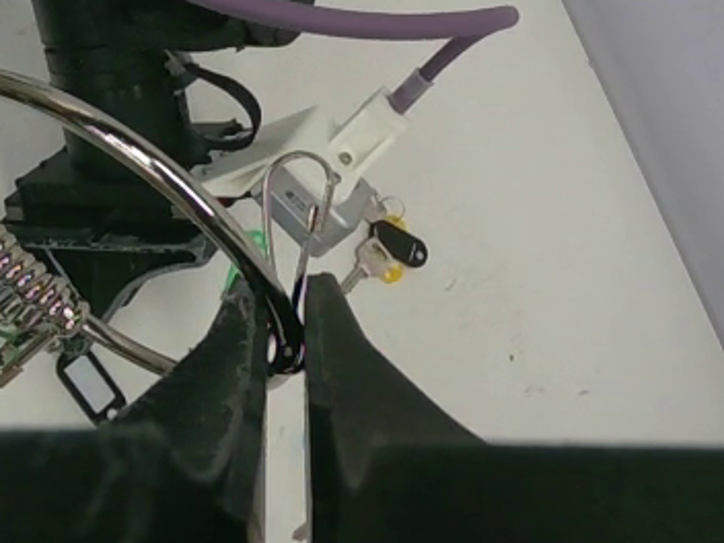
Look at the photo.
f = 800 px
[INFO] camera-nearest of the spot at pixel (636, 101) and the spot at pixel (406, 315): the spot at pixel (406, 315)
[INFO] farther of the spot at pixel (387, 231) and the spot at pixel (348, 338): the spot at pixel (387, 231)
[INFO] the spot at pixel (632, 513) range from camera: 3.5 centimeters
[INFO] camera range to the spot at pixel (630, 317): 71.8 centimeters
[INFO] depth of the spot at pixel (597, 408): 66.8 centimeters
